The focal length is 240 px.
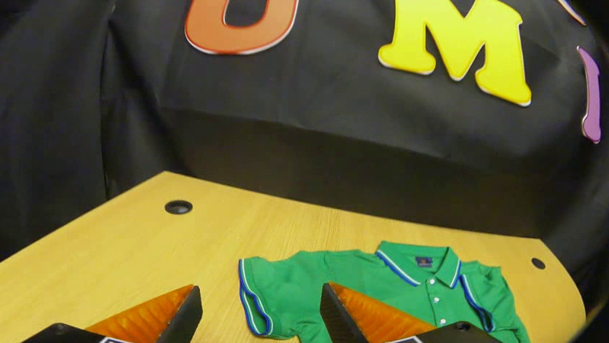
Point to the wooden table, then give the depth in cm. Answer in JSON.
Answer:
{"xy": [119, 258], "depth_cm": 21.7}

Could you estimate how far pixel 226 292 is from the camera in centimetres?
22.9

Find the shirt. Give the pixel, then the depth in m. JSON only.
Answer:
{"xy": [374, 280], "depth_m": 0.285}

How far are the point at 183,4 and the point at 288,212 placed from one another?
22.84 inches

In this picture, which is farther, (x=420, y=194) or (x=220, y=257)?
(x=420, y=194)

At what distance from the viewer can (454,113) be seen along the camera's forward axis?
366mm

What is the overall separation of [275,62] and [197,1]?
0.882ft

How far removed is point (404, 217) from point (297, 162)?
0.873 ft

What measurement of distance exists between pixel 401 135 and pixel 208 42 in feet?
1.417

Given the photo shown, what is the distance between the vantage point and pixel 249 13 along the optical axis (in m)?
0.363

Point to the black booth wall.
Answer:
[39, 119]

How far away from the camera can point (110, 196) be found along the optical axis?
51.2 centimetres

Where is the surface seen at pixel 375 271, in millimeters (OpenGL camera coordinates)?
(108, -163, -301)

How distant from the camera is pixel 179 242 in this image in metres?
0.289

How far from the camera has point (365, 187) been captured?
45.0cm

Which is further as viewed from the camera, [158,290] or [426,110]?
[426,110]

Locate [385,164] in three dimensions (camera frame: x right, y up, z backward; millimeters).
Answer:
(154, 15, -425)

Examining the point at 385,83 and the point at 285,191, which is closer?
the point at 385,83

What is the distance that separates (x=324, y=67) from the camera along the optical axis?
38.7 cm

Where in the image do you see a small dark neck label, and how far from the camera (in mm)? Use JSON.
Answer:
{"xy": [423, 261], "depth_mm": 326}

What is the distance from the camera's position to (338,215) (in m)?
0.450
